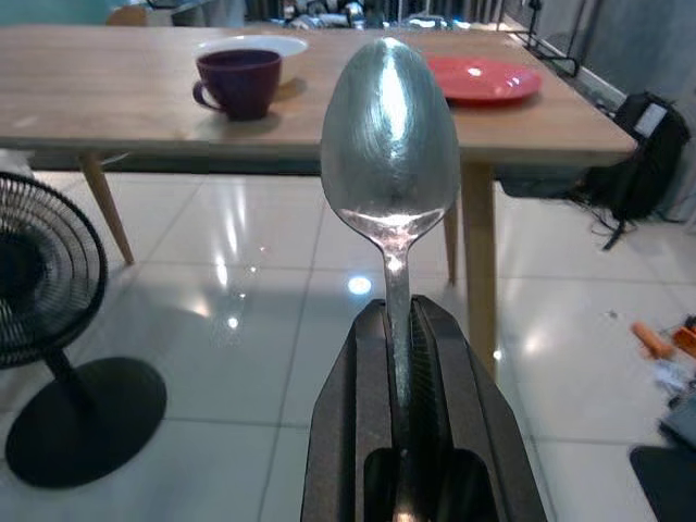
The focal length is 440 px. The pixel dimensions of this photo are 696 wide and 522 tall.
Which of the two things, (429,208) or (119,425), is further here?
(119,425)

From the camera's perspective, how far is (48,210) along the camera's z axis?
2.287 ft

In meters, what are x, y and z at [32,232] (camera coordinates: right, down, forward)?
(-0.506, -0.034, 0.697)

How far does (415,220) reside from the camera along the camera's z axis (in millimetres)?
119

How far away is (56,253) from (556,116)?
2.498 feet

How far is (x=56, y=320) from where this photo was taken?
717mm

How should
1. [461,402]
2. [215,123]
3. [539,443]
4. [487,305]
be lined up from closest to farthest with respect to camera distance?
[461,402] → [215,123] → [487,305] → [539,443]

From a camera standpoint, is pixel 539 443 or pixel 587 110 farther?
pixel 539 443

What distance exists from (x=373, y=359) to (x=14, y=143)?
0.55 meters

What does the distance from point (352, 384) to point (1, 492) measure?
3.558 feet

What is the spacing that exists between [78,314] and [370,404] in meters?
0.80

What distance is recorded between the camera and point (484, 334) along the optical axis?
65.9 centimetres

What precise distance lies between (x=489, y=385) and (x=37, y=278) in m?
0.82

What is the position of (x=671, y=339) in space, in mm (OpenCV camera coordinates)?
(829, 222, 1125)

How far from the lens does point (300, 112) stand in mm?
513

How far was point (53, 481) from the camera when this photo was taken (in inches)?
32.78

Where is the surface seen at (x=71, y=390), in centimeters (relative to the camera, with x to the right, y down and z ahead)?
(-56.6, 27.9, 88.8)

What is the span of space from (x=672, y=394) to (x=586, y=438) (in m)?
0.26

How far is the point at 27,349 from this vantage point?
0.70 meters

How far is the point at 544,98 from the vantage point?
542mm

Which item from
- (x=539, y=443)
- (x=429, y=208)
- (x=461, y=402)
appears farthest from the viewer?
(x=539, y=443)

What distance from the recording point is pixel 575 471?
0.86 m

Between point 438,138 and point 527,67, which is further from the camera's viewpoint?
point 527,67
